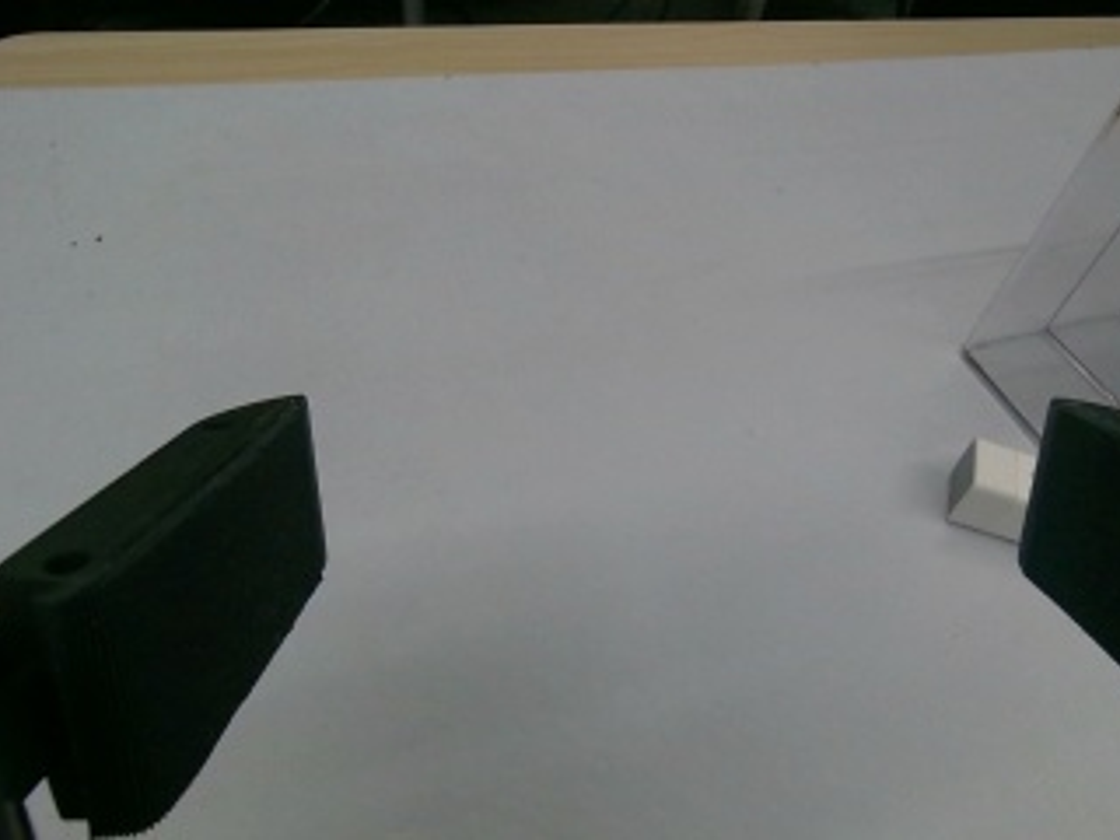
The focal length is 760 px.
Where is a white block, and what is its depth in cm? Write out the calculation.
Position in the image: (992, 481)
Edges: (977, 529), (1003, 450)
Span in pixels = √((1003 - 977)² + (529 - 450)²) = 83 px
Actual span ≈ 2.4 cm
Depth = focal length × actual span / span in pixels = 760 × 2.4 / 83 = 22.0 cm
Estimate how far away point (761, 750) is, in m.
0.176
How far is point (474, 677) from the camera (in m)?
0.178
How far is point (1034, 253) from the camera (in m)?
0.241
